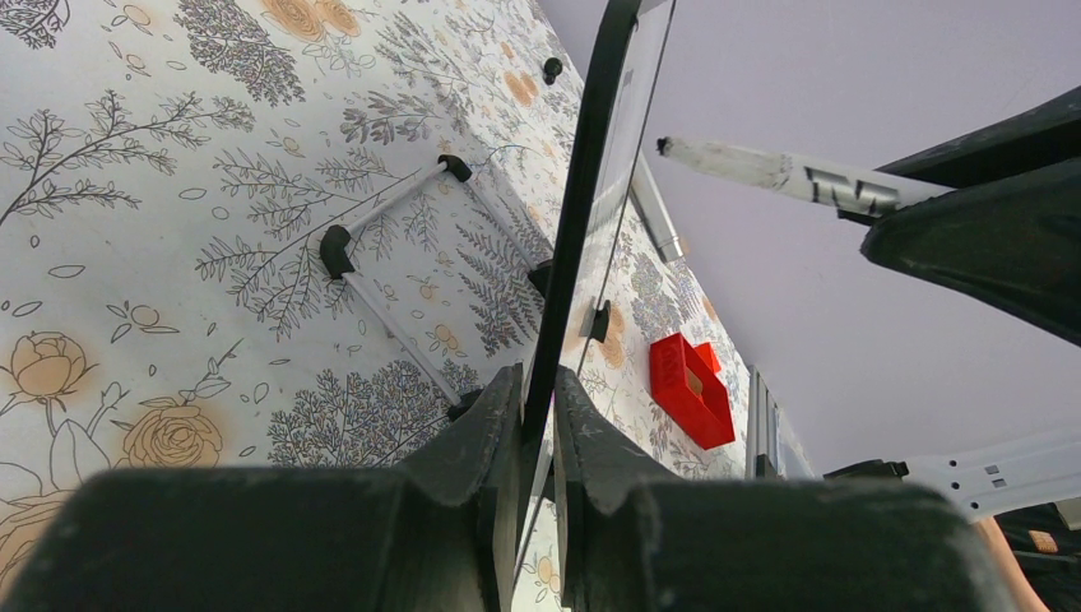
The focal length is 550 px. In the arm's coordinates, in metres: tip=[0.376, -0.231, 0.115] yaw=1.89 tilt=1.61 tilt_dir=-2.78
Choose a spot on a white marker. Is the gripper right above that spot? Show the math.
White marker: pixel (864, 191)
Where the gripper would land: (316, 489)
Gap right in the picture ~ 0.013 m
Gap up in the picture ~ 0.019 m
Picture right, in the arm's axes = (cos(yaw), sin(yaw)) = (cos(1.89), sin(1.89)) = (-0.314, 0.949)
Picture up, in the arm's axes = (-sin(yaw), cos(yaw)) = (-0.949, -0.314)
Move = gap right * picture right + gap up * picture up = 0.013 * (-0.314, 0.949) + 0.019 * (-0.949, -0.314) = (-0.022, 0.006) m
Target = tip + move = (0.376, -0.231) + (-0.022, 0.006) = (0.354, -0.225) m
Length of the move = sqrt((-0.022)**2 + 0.006**2) = 0.023 m
Lined up (within 0.02 m)? 0.023 >= 0.02, so no
